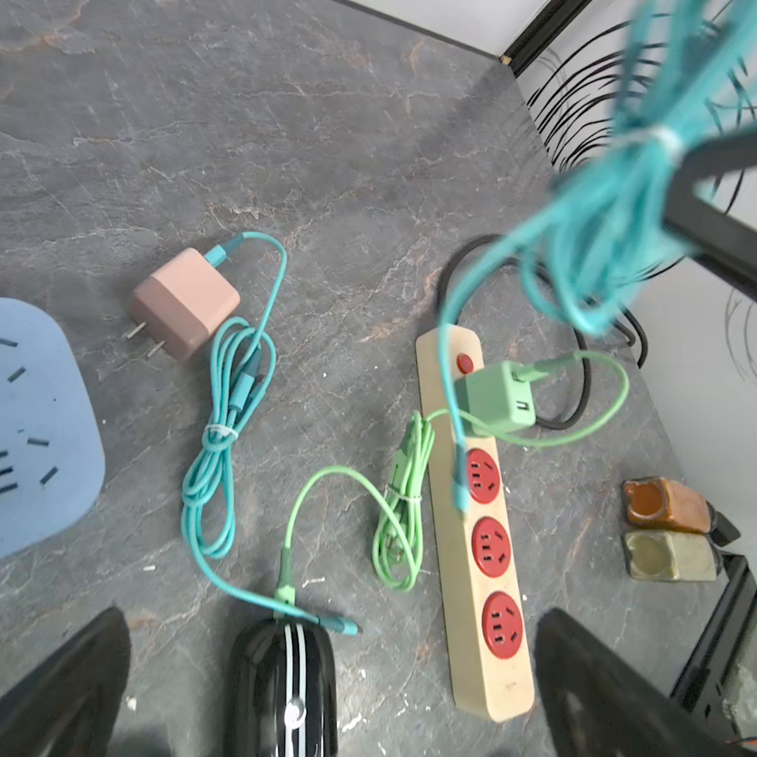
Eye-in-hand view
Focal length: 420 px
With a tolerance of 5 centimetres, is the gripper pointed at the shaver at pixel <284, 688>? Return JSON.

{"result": false}

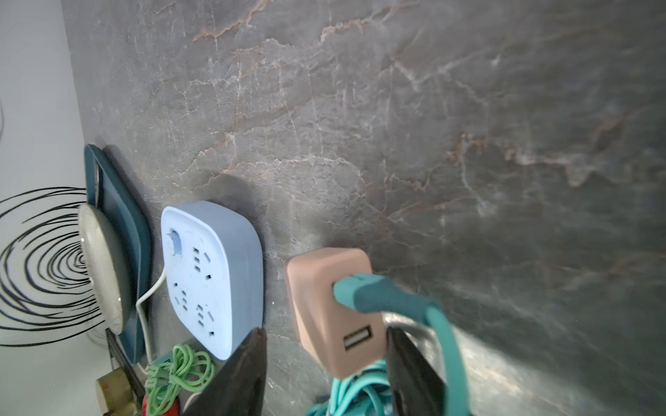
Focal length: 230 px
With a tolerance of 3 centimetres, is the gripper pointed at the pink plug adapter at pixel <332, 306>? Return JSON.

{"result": true}

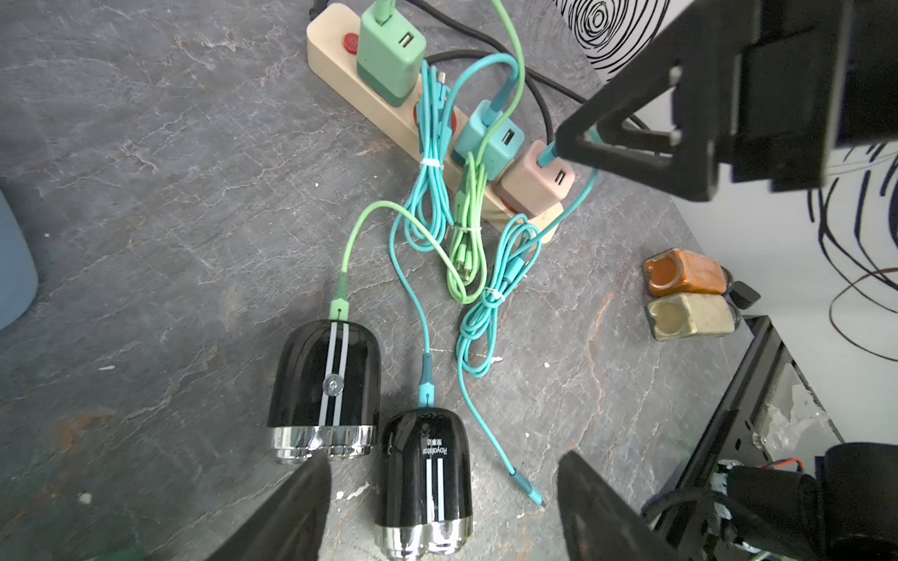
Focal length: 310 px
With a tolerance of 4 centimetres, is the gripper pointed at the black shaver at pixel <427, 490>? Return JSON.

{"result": false}

